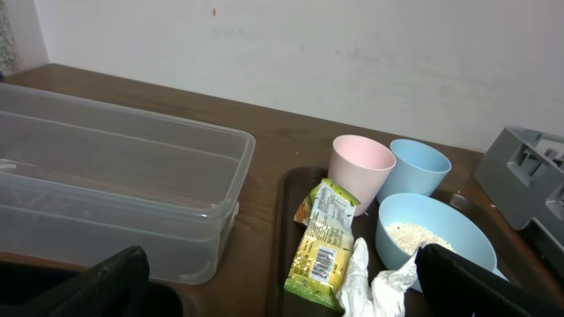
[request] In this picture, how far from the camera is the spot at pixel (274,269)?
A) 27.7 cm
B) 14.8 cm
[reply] A
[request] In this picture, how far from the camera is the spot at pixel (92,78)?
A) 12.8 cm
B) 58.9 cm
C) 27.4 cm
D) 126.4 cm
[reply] B
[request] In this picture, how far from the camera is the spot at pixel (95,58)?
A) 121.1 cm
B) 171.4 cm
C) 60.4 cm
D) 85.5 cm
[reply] C
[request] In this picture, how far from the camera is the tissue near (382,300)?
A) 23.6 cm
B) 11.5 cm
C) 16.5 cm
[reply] A
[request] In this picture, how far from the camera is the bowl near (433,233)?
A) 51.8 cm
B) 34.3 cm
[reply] B
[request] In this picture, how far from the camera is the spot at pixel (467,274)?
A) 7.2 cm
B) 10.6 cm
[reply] A
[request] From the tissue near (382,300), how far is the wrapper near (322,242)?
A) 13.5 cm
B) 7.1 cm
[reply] B
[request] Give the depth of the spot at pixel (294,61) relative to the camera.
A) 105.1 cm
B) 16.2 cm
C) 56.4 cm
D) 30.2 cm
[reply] C
